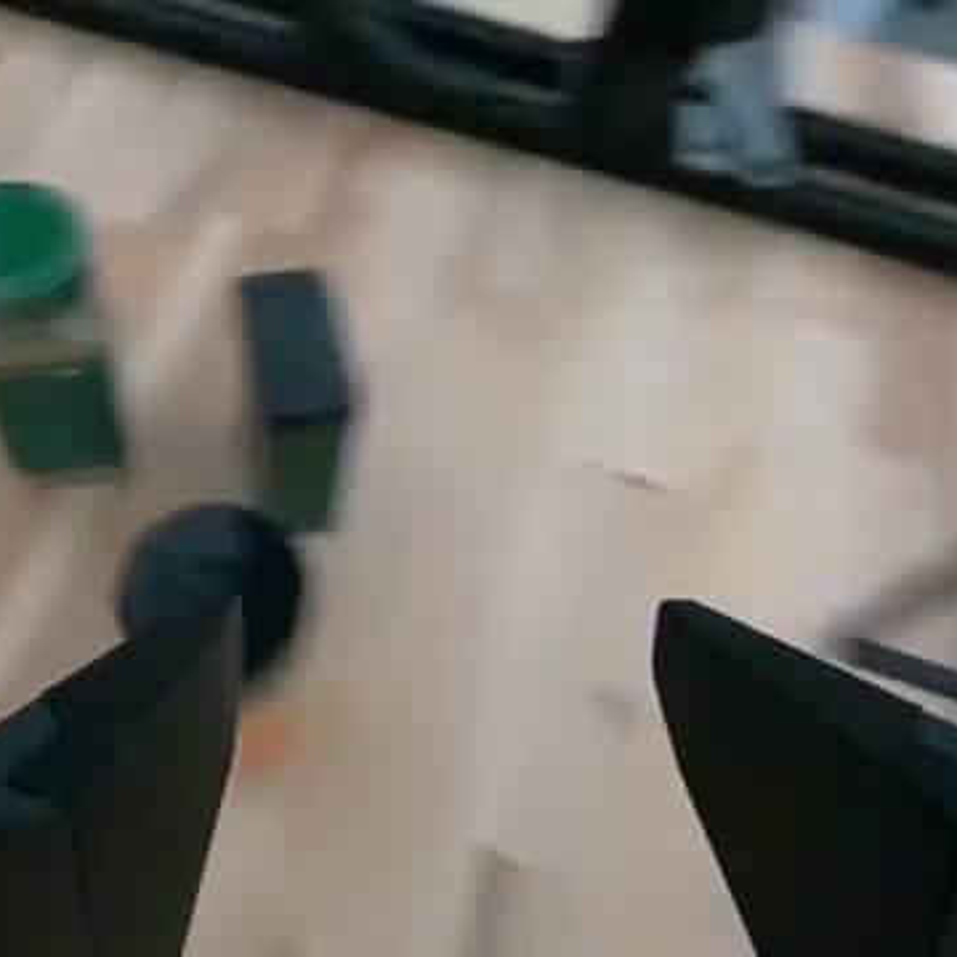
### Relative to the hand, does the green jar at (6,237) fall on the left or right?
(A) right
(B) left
B

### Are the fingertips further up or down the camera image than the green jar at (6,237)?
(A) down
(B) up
A

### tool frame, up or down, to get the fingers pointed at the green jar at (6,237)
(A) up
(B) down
A

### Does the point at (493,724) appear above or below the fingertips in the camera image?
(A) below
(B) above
A

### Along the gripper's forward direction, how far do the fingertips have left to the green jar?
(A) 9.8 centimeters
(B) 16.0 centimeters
B

